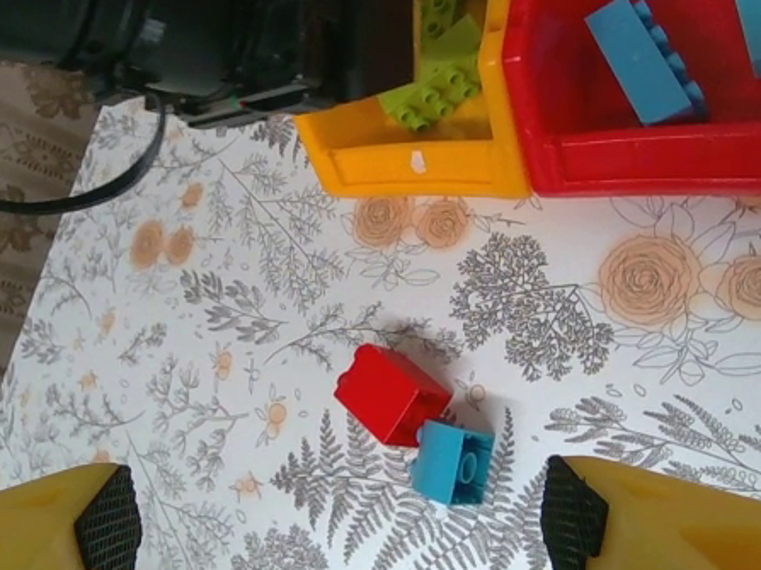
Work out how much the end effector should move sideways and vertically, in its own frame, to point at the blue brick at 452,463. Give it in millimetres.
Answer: It's 50 millimetres right and 132 millimetres down.
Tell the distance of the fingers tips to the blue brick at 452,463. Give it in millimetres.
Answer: The gap is 200 millimetres.
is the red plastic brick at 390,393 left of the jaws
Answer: no
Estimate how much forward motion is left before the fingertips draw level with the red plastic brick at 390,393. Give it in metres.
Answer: Around 0.177 metres forward.
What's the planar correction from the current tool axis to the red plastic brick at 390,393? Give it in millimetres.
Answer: Move 27 millimetres right and 123 millimetres down.
